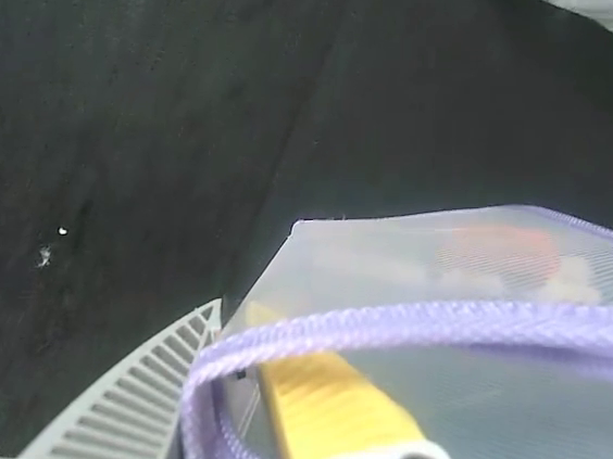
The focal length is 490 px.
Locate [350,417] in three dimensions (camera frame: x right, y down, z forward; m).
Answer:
(0.008, 0.032, 0.085)

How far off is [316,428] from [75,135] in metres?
0.20

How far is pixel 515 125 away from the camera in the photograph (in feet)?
0.83

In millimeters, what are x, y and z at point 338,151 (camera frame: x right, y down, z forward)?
(16, -38, 243)

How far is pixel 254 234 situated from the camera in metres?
0.24

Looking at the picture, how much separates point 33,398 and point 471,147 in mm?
246

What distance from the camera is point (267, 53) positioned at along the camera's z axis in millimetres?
238

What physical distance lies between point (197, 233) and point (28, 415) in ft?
0.39

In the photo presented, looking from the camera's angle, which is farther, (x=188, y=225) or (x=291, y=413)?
(x=188, y=225)

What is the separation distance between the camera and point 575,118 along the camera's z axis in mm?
256

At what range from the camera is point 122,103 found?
0.23m

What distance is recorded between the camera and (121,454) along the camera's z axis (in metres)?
0.08

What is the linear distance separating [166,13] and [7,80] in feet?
0.26

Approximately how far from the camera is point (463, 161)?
25.0 centimetres

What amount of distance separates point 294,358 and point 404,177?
0.531 ft

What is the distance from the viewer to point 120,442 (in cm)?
8.0

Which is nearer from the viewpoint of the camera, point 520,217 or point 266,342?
point 266,342

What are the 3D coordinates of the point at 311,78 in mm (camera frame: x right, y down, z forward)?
(2, -73, 241)

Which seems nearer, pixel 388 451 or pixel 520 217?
pixel 388 451

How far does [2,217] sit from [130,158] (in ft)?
0.22

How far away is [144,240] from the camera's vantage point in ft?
0.77
